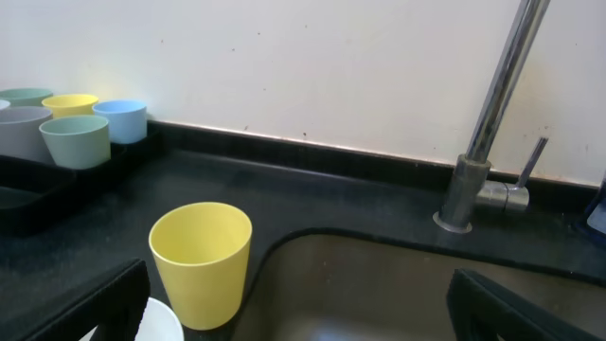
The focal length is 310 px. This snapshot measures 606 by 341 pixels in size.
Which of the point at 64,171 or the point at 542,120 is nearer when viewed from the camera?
the point at 64,171

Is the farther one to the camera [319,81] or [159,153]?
[159,153]

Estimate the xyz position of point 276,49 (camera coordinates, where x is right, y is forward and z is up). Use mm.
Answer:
(-37, 452, 181)

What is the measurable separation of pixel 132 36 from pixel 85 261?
14.14 inches

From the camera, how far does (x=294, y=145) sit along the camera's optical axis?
0.495 meters

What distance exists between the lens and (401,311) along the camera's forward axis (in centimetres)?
37.3

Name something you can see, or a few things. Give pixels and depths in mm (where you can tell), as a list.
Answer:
- yellow cup [201,260]
- wall [303,66]: 456 mm

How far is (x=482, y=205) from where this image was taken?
386 millimetres

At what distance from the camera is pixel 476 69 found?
414mm

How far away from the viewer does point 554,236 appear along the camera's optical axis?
0.394 meters

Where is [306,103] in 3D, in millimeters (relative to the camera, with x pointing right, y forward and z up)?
(8, 478, 108)

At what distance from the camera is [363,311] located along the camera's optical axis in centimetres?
38.0

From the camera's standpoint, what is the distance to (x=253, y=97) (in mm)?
490

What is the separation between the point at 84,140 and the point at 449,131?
1.614 feet

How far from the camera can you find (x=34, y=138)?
405 mm

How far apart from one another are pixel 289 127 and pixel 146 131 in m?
0.235

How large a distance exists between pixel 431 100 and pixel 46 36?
631 millimetres

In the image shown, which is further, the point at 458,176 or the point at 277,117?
the point at 277,117
